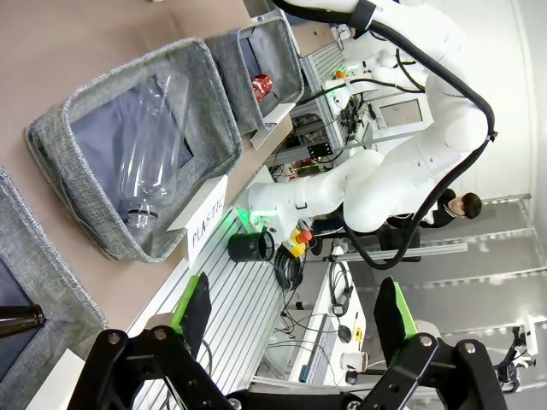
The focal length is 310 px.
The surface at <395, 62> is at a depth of 174 centimetres.
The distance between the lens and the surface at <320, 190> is 80 centimetres.
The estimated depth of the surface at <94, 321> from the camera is 29 centimetres.
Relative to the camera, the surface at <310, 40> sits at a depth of 144 centimetres.
